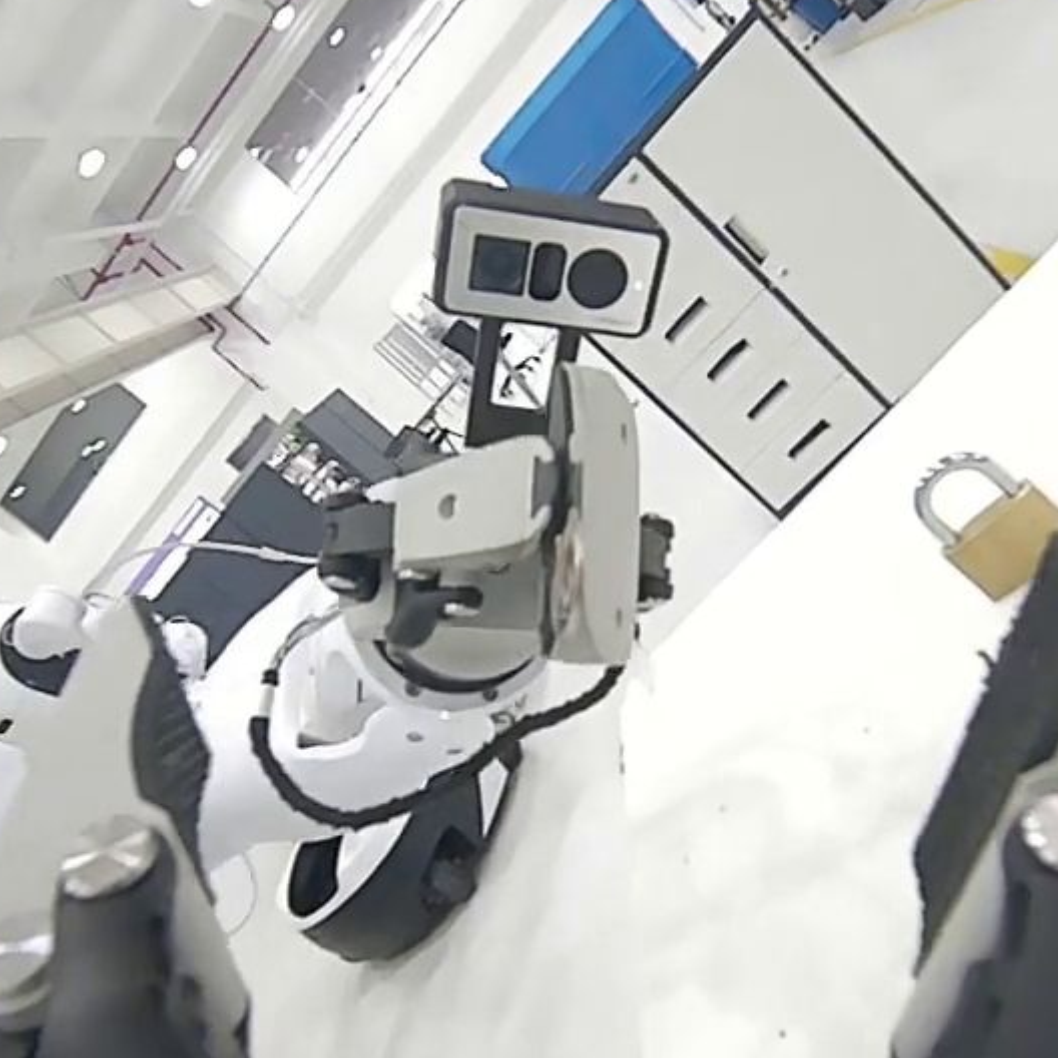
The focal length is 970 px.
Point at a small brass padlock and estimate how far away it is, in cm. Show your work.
Location: (1000, 548)
Edge pixels: (950, 559), (1019, 481)
Size in pixels = sqrt((1019 - 950)^2 + (559 - 481)^2) = 104 px
Physical size ≈ 3.9 cm
Distance = focal length * physical size / size in pixels = 970 * 3.9 / 104 = 36.4 cm
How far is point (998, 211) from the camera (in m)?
2.608
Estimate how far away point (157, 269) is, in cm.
630.3
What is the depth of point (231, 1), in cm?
576.0
